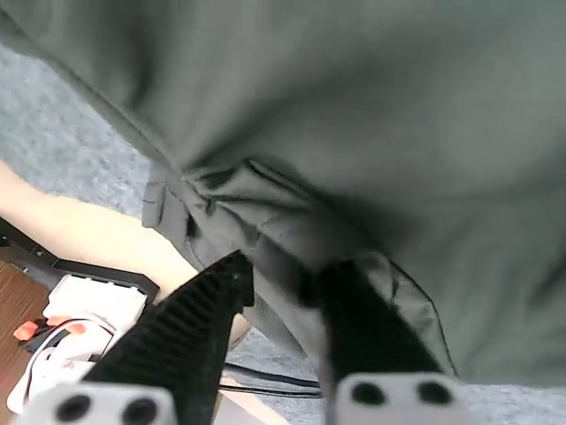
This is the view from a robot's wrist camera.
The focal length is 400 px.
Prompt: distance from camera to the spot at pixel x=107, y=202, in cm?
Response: 17.3 centimeters

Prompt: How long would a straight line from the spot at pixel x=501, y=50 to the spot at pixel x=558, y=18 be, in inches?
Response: 0.5 inches

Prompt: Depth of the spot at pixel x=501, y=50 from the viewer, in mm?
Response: 87 millimeters

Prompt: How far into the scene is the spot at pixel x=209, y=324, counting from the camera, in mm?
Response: 99 millimeters

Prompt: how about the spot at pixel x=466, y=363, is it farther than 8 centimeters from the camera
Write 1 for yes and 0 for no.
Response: 1

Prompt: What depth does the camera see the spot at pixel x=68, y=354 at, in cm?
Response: 23.7 centimeters

